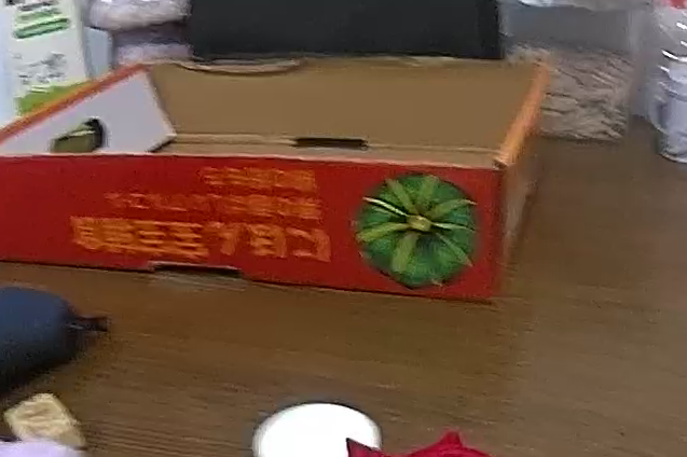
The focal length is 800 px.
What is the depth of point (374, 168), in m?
0.357
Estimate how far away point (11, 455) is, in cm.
22.0
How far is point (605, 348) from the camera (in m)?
0.352
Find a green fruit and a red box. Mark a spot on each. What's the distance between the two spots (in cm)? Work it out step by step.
Green fruit: pixel (414, 231), depth ≈ 37.1 cm
Red box: pixel (330, 172), depth ≈ 36.2 cm
Offset across the image ≈ 4.7 cm
Depth offset = 37.1 − 36.2 = 0.9 cm
Straight-line distance = √(offset across the image² + depth offset²) = √(4.7² + 0.9²) = 4.8 cm
